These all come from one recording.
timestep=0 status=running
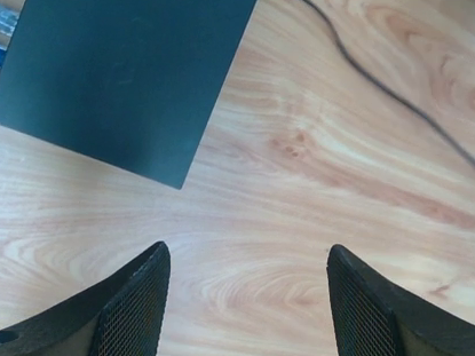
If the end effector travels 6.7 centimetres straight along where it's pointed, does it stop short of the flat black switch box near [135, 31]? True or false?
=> True.
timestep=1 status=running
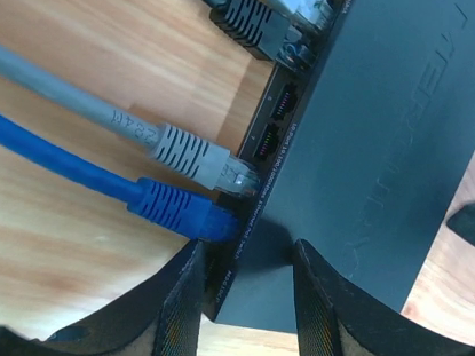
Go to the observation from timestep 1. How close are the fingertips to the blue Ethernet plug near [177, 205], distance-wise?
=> 3.3 centimetres.
